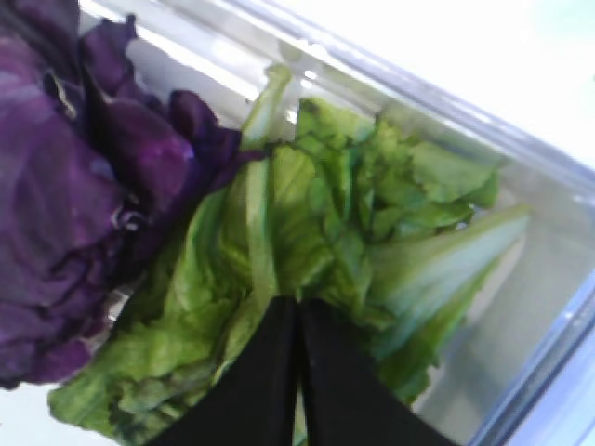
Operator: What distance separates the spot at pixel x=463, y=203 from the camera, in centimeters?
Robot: About 11.9 cm
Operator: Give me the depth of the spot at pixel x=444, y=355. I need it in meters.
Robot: About 0.143 m
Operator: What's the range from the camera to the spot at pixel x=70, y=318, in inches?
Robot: About 4.1 in
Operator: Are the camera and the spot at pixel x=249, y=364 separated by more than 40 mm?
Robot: Yes
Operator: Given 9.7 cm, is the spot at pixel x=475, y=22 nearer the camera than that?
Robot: No
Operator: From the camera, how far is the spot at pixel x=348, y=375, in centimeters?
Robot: About 8.1 cm
